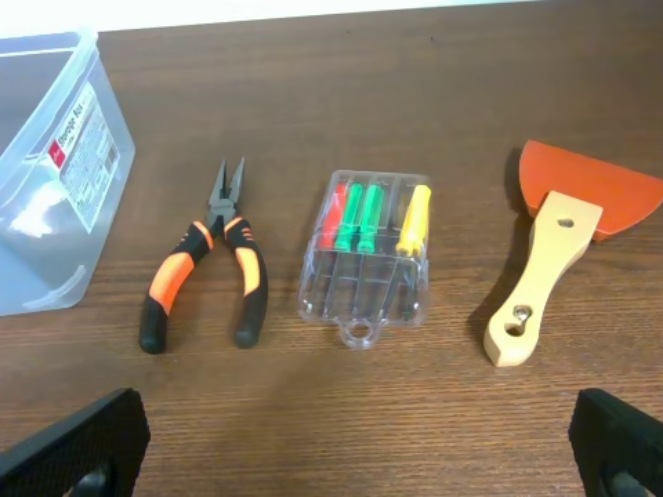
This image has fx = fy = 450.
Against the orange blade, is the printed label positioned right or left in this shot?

Left

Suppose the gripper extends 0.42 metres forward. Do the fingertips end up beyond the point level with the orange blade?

Yes

